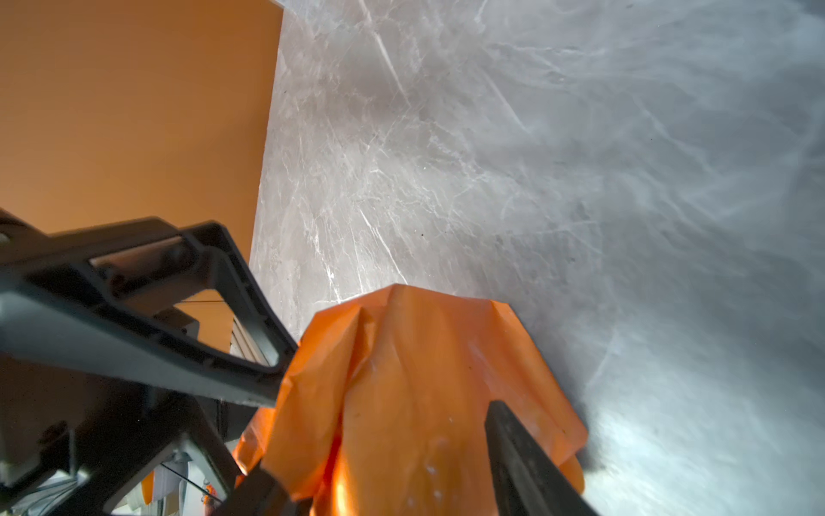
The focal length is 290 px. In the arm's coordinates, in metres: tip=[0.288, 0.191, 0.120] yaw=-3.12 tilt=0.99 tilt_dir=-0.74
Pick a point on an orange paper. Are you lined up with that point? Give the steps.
Orange paper: at (371, 439)
Where the gripper would land if it went straight down: (405, 417)
Error right in the image ~ 0.005 m, ignoring height (the point only appears left of the landing spot because of the viewpoint)
Error up in the image ~ 0.000 m
Image right, in the arm's axes = (cos(yaw), sin(yaw)) = (cos(-3.12), sin(-3.12)) = (-1.000, -0.022)
Image up, in the arm's axes = (-sin(yaw), cos(yaw)) = (0.022, -1.000)
Move = error right * image right + error up * image up = 0.005 * (-1.000, -0.022) + 0.000 * (0.022, -1.000) = (-0.005, 0.000) m
Goal = tip + move = (0.288, 0.191) + (-0.005, 0.000) = (0.283, 0.191) m
Length of the move = sqrt((-0.005)**2 + 0.000**2) = 0.005 m
Lined up (within 0.02 m)? 0.005 < 0.02, so yes
